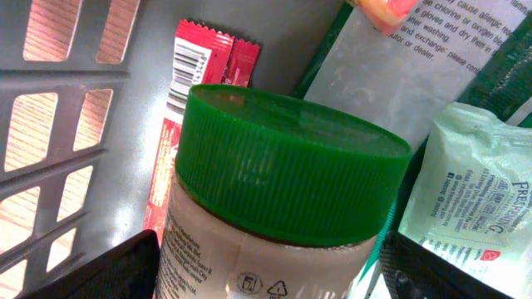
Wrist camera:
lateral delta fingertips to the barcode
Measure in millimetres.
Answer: left: 30
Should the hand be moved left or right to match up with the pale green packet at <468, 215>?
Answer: right
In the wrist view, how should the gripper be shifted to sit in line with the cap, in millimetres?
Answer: right: 5, up: 45
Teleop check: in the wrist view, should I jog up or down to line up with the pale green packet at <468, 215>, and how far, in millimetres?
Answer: up: 13
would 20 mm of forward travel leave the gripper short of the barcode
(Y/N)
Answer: Y.
